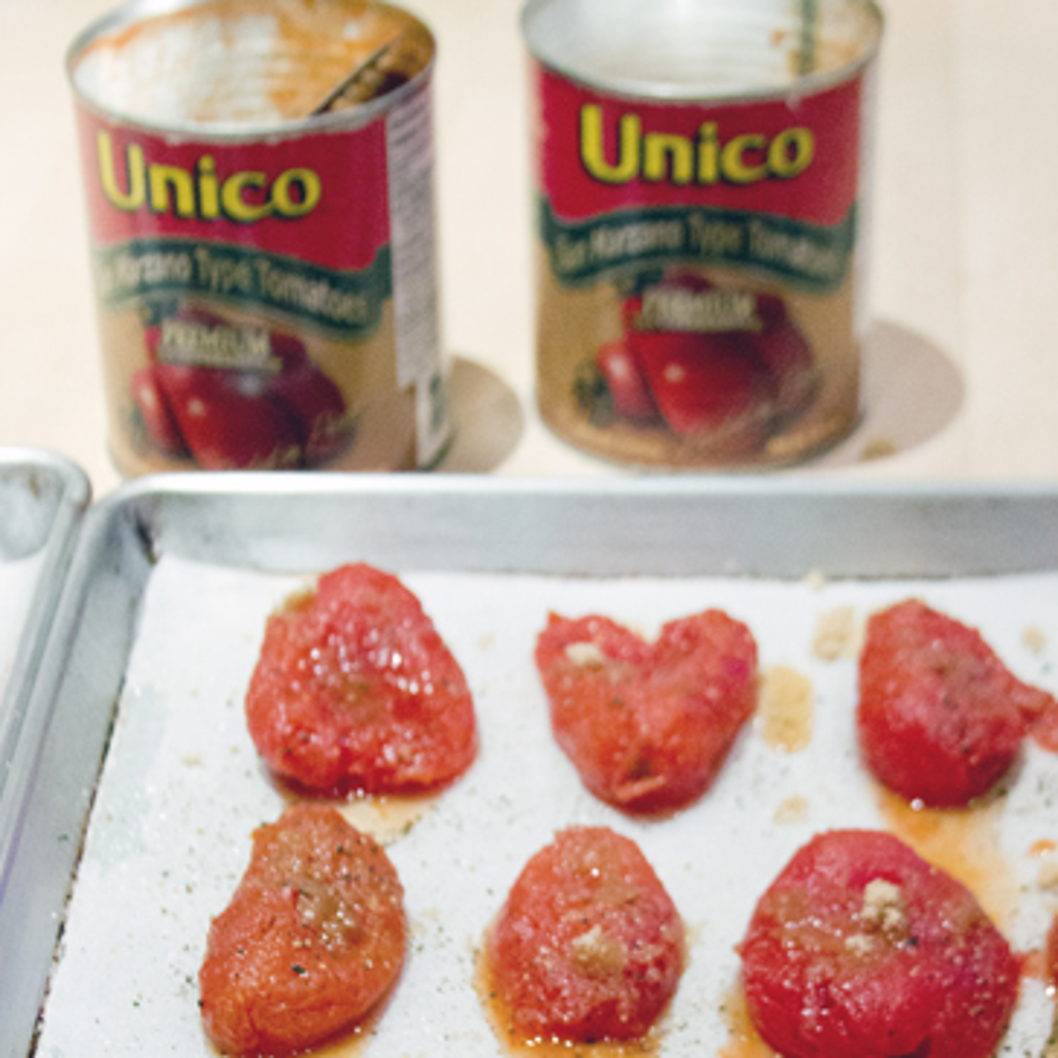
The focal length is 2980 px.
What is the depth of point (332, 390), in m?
0.826
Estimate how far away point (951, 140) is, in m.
1.054
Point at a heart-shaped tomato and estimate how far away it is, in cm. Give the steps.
Pixel: (649, 704)
Endpoints: (550, 707), (751, 701)
Apparent span = sqrt((751 - 550)^2 + (707 - 701)^2) = 201 px
Actual span ≈ 5.3 cm
Distance = focal length * actual span / apparent span = 2980 * 5.3 / 201 = 78.6 cm
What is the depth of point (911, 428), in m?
0.919
